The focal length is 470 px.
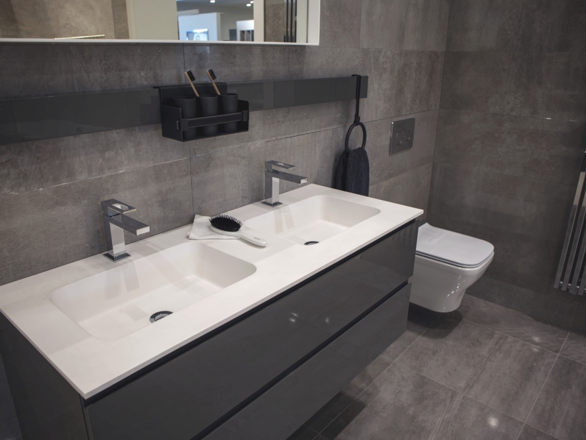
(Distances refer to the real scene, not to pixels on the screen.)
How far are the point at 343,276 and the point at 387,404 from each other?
0.90m

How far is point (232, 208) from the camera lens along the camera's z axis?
72.7 inches

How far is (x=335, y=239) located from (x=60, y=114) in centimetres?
90

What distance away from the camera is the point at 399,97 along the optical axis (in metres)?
2.57

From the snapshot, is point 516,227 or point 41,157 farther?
point 516,227

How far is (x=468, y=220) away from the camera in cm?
306

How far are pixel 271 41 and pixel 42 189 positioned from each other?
3.15 feet

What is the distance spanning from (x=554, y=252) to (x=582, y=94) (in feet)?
2.88

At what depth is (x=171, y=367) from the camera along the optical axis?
3.39ft

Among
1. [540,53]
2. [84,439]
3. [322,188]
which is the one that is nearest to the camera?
[84,439]

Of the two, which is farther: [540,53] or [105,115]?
[540,53]

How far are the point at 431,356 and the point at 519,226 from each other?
100 centimetres

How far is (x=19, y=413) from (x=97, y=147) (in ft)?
2.58

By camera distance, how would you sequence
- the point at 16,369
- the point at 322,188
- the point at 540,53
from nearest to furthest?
the point at 16,369 → the point at 322,188 → the point at 540,53

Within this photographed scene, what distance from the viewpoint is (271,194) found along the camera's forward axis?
1.90m

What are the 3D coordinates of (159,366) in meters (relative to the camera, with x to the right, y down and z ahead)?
(-0.29, 0.31, 1.01)

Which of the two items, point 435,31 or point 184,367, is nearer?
point 184,367

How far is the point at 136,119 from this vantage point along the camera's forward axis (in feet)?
4.46

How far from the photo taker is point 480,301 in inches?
120

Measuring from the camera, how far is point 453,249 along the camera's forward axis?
250 centimetres

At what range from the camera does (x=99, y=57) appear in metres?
1.29

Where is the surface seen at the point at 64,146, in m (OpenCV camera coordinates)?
(-0.62, -0.20, 1.27)

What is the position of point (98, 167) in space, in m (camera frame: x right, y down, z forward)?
(-0.57, -0.15, 1.36)
